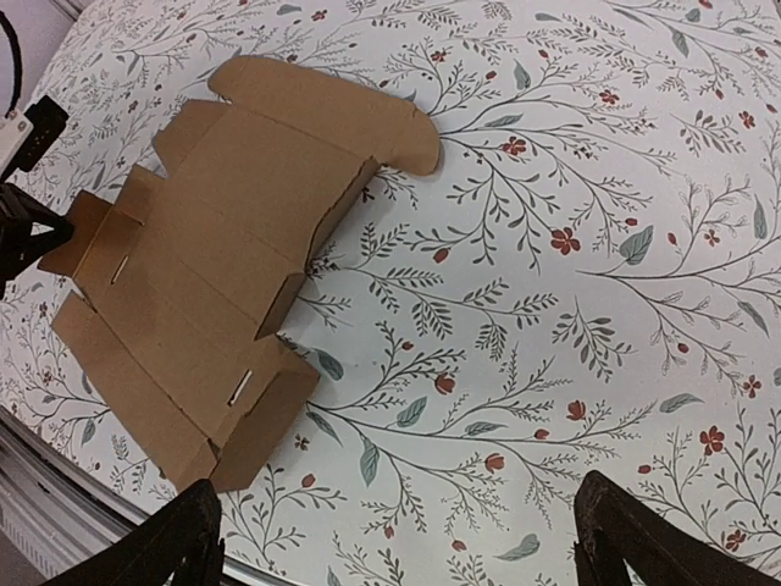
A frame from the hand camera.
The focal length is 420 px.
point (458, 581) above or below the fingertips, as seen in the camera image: below
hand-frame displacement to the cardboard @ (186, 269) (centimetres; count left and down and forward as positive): (16, 2, 21)
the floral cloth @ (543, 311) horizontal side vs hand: right
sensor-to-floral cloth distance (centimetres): 24
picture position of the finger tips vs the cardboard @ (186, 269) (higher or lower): lower
